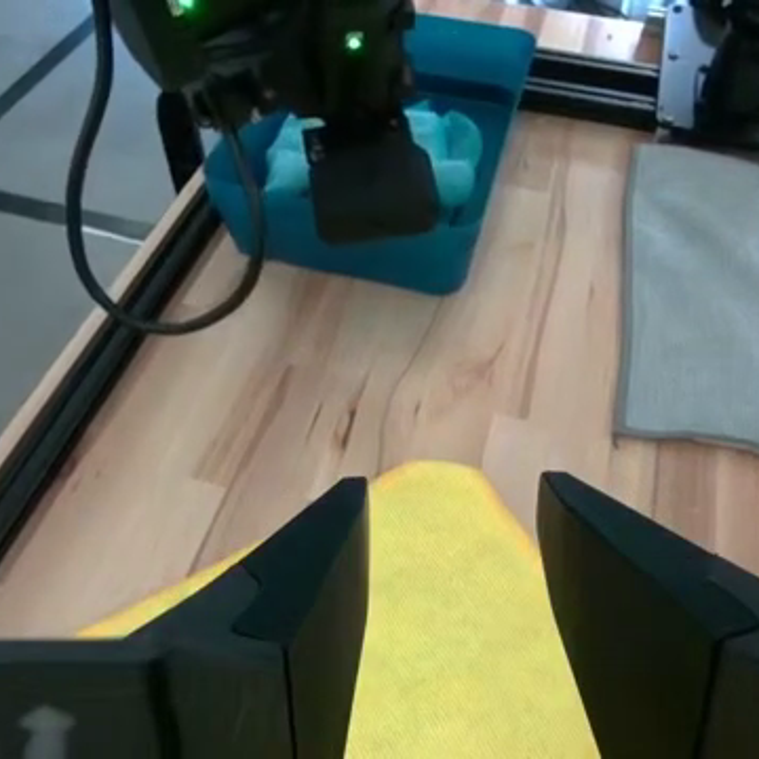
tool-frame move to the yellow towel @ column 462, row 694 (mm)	24 to the right, 188 down and 153 forward
